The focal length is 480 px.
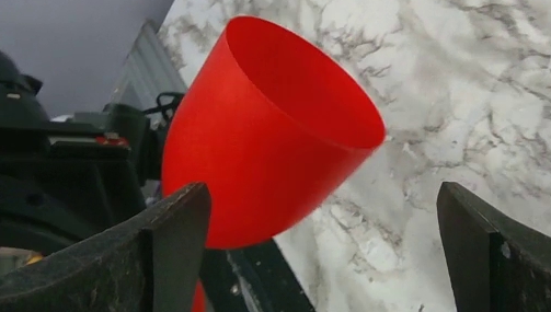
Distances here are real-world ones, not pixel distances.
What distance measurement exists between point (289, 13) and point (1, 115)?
0.32 m

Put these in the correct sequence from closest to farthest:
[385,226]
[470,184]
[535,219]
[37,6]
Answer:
[535,219]
[470,184]
[385,226]
[37,6]

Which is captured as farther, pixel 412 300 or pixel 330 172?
pixel 412 300

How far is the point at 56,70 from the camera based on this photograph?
80.1cm

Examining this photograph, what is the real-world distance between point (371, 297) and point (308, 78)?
245 millimetres

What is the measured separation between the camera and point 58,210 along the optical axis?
0.946 ft

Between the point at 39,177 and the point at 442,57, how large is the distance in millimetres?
300

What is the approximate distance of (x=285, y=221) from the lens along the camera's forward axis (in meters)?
0.21

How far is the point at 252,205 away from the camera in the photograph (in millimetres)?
199

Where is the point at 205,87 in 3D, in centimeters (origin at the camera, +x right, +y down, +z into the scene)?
(-2.7, -2.8, 19.6)

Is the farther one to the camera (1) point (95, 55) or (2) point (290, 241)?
(1) point (95, 55)

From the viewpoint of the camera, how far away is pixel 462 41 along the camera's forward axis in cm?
36.5

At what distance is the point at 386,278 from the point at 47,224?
0.26 m

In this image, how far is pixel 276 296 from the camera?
0.50m

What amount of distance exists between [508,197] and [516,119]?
0.187 ft

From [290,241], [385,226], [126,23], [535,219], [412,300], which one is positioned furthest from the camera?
[126,23]

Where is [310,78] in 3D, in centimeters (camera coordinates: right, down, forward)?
(1.8, -3.9, 23.6)

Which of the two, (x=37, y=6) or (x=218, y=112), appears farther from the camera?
(x=37, y=6)

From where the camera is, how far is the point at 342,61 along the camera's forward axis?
46.3 cm

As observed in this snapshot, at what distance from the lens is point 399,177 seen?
39.9 centimetres

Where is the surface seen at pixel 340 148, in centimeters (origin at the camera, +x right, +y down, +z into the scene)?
(2.5, -0.3, 17.7)

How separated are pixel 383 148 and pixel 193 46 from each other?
37.4cm

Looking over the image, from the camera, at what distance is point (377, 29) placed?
435mm
